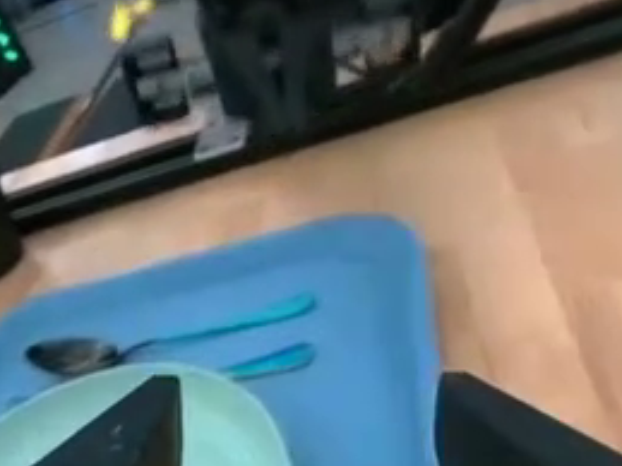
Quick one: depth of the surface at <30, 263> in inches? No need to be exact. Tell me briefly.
About 28 in.
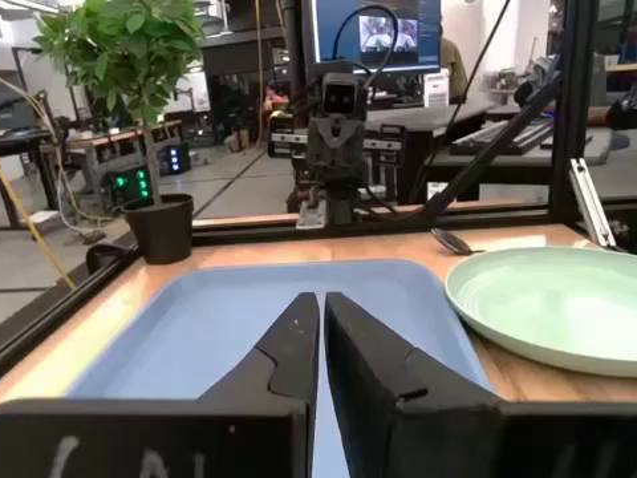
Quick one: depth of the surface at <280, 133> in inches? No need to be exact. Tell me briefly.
About 23 in.
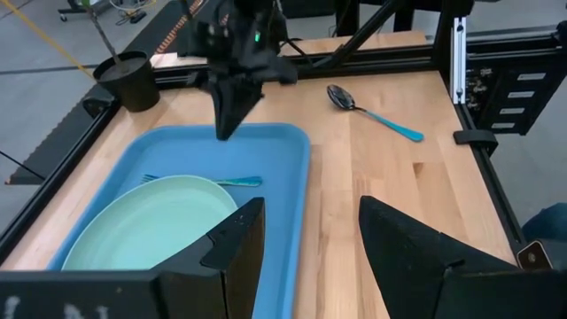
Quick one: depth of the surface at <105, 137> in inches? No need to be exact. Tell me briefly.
About 24 in.
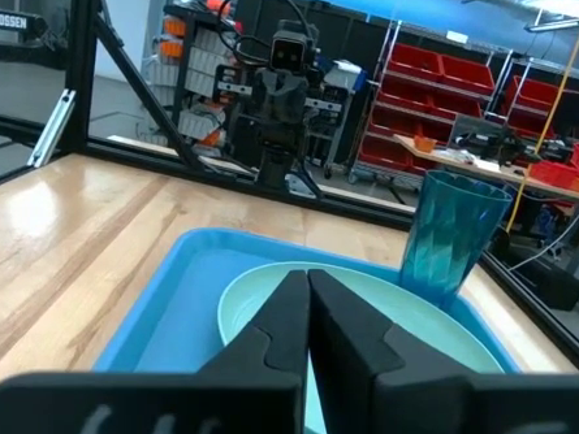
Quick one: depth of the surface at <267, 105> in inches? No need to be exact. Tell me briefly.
About 21 in.
